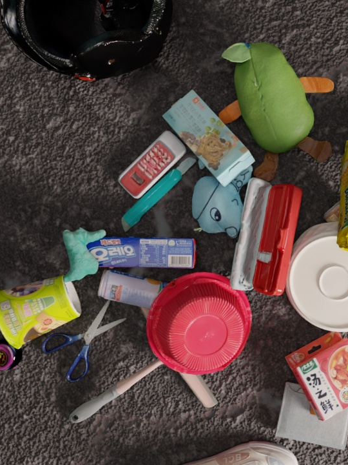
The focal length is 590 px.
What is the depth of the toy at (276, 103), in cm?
104.7
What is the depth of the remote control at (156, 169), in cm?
109.3
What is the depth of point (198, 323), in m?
1.00
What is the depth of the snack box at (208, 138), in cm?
105.3
